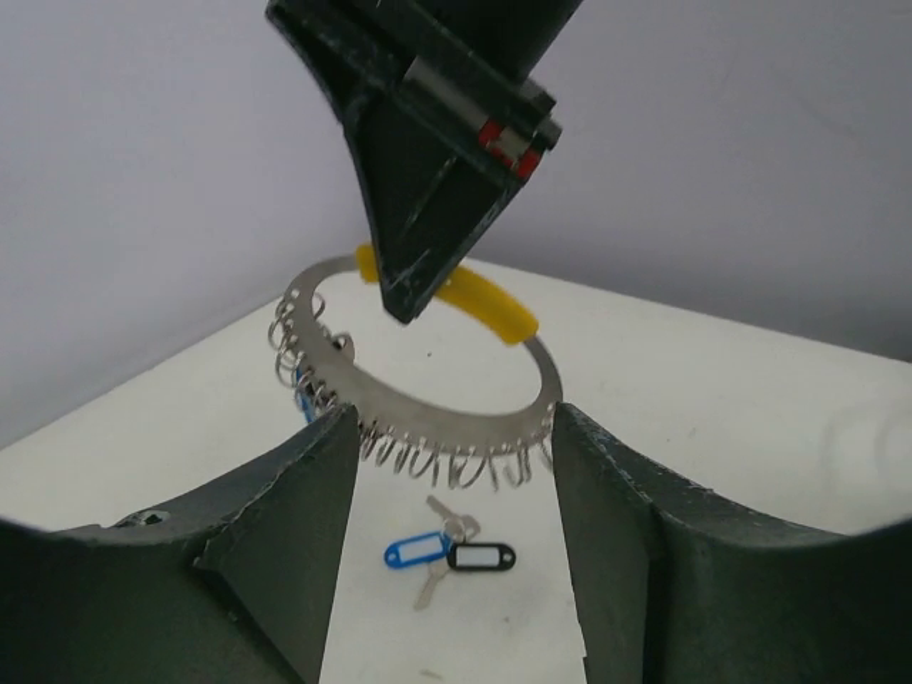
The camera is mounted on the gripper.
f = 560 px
Should the gripper translate right or left in the image frame to decrease separation from the black-tagged key? Answer: Right.
Determine whether the gripper fingers lie to the left or right of the blue tag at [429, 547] in image coordinates. Answer: Right.
